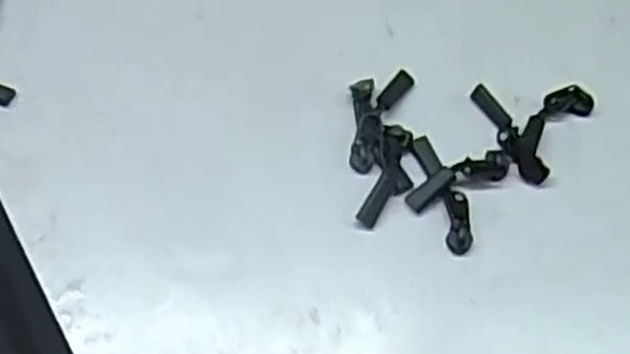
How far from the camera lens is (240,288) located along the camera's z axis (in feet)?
1.122

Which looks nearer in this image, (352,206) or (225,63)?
(352,206)

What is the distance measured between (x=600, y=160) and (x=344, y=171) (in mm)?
118

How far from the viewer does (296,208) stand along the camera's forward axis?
0.360 m

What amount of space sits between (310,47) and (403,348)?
15.7cm

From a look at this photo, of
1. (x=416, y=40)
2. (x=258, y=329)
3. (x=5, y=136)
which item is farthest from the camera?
(x=416, y=40)

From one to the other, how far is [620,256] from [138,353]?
0.688 feet

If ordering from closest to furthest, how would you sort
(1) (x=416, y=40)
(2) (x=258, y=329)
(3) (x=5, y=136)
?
(2) (x=258, y=329) → (3) (x=5, y=136) → (1) (x=416, y=40)

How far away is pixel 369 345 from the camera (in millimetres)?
333

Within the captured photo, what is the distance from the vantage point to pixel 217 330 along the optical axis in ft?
1.088

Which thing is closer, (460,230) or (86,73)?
(460,230)

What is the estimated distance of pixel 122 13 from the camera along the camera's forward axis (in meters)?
0.411

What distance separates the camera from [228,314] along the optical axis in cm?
33.6

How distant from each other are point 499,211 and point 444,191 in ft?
0.084

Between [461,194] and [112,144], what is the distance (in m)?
0.161

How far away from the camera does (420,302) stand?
34.3cm

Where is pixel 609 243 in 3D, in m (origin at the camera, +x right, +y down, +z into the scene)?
(0.128, 0.029, 0.364)

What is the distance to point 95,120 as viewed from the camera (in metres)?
0.379

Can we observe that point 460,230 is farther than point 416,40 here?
No

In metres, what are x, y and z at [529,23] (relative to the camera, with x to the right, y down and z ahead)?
(0.107, -0.077, 0.415)

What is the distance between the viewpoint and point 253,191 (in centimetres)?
36.5

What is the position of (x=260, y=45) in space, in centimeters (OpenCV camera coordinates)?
(-2.8, -6.6, 40.5)
